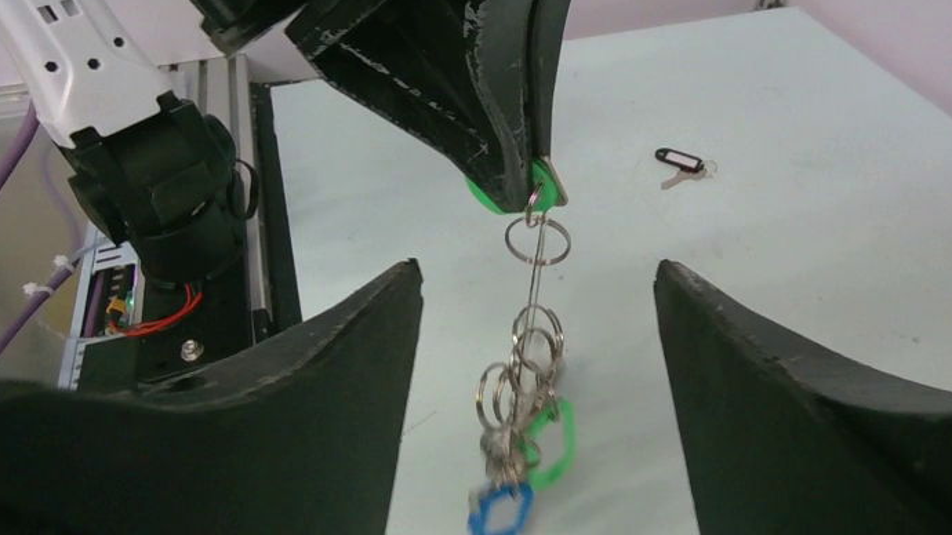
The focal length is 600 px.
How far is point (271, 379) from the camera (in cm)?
7.4
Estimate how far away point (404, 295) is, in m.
0.131
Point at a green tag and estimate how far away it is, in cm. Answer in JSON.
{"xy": [545, 473], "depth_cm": 36.3}
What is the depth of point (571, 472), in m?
0.365
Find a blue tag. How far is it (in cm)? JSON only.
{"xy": [508, 494], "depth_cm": 34.8}
